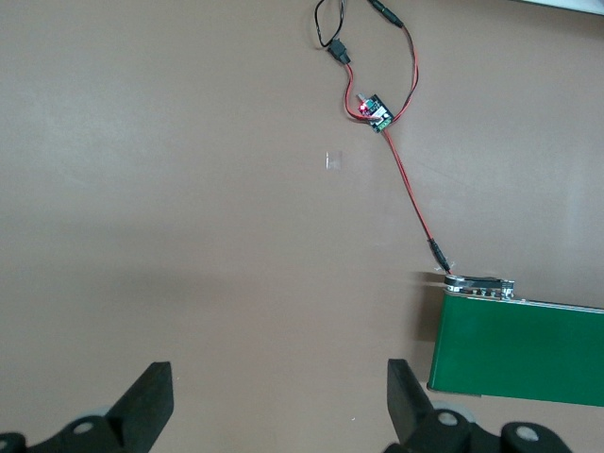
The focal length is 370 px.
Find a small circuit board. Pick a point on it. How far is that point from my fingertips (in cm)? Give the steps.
Where the fingertips would meet: pixel (282, 368), depth: about 16.4 cm
Small circuit board: pixel (372, 108), depth: about 56.0 cm
Ahead = object depth - fingertip depth = 56.0 - 16.4 = 39.6 cm
Right of the fingertips: about 11.4 cm
Down from the fingertips: about -25.0 cm
Total distance = sqrt(ahead^2 + right^2 + down^2) = sqrt(39.6^2 + 11.4^2 + (-25.0)^2) = 48.2 cm
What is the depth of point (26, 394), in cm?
59.3
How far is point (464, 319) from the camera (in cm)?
54.2
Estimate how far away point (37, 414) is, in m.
0.598
